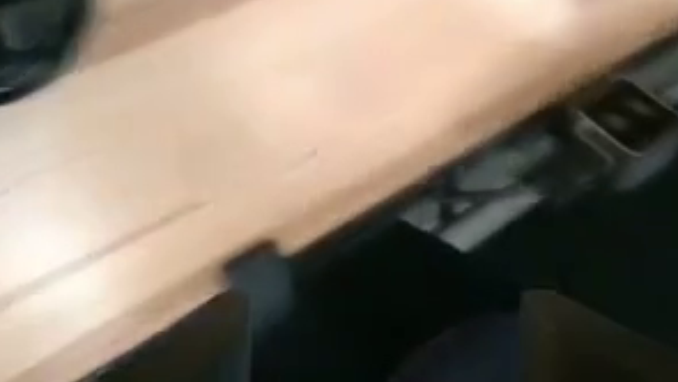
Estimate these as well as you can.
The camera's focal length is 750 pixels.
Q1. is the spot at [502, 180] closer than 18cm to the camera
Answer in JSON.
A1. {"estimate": false}

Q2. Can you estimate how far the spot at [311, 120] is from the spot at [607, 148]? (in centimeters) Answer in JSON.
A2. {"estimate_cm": 17.5}

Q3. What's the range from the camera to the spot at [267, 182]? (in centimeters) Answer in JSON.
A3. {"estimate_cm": 27.4}

